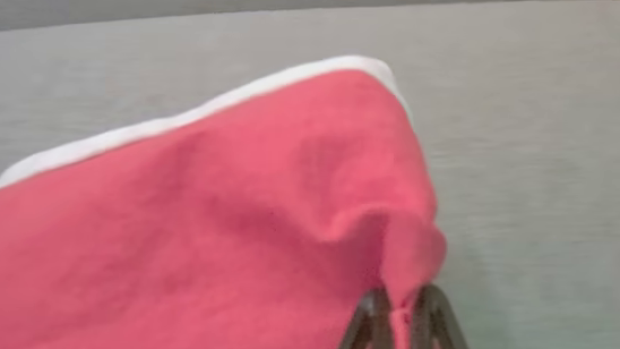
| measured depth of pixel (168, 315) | 159 millimeters |
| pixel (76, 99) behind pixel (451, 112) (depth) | 41 millimeters |
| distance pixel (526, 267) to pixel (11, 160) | 208 millimeters |
